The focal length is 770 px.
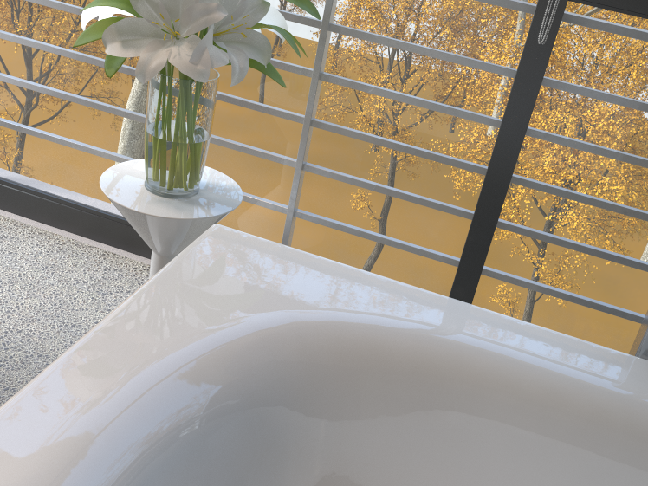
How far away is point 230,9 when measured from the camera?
1.43 metres

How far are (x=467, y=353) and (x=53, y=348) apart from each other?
1072mm

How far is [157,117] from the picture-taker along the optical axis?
1.53 meters

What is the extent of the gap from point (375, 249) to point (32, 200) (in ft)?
196

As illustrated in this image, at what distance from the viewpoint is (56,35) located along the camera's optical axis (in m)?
31.5

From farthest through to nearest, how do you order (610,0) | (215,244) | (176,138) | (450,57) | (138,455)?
1. (450,57)
2. (610,0)
3. (176,138)
4. (215,244)
5. (138,455)

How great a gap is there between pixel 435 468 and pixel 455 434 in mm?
65

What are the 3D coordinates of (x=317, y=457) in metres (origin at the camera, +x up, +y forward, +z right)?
(-0.34, 1.24, -0.01)

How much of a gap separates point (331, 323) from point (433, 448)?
263 millimetres

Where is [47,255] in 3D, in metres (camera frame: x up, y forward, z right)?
(-0.04, 2.23, -0.80)

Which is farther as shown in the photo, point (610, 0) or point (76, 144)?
point (76, 144)

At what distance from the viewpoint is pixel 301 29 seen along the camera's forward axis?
12.1 feet

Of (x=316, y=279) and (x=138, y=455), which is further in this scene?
(x=316, y=279)

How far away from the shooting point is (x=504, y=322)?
4.47ft

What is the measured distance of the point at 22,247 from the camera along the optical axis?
7.37 feet

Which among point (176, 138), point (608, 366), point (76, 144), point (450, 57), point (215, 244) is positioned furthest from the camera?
point (76, 144)

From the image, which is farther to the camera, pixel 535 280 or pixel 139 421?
pixel 535 280

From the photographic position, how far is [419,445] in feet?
4.15

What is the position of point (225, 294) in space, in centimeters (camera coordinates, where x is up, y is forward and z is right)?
(-8, 127, -16)

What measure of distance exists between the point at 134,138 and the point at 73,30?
72.7ft

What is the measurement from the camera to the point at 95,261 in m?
2.25

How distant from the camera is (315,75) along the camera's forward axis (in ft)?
18.1

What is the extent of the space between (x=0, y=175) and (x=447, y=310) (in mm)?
6067
